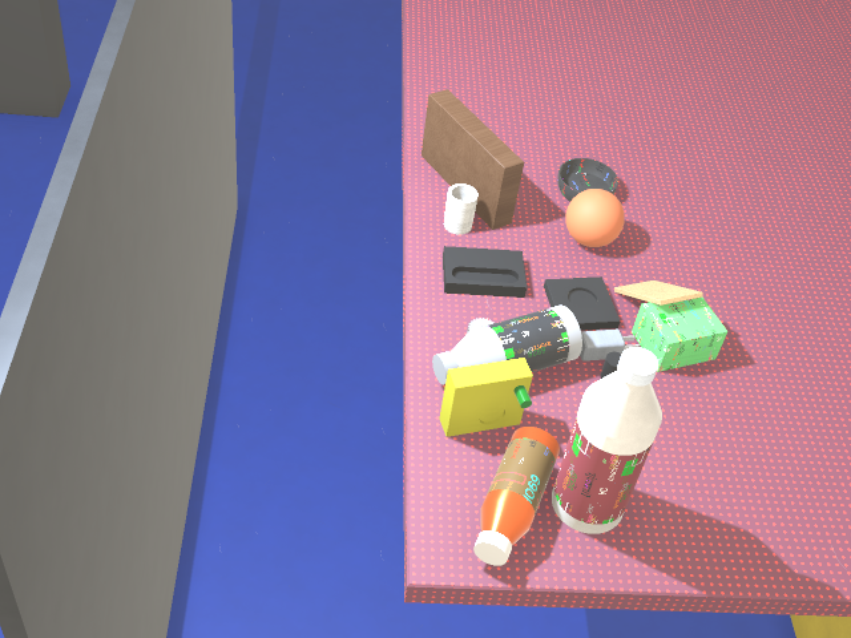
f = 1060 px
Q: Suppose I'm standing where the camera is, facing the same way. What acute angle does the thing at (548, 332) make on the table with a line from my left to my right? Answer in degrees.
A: about 26°
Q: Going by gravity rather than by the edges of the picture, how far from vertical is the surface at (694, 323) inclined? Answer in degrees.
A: about 90°
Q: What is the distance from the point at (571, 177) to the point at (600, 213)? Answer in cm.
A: about 14.4 cm
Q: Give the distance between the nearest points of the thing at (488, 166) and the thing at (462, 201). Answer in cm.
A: about 1.5 cm
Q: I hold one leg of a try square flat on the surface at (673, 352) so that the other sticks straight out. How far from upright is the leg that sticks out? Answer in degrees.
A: about 90°
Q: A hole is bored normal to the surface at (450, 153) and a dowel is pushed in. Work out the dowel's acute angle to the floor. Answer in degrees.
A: about 0°
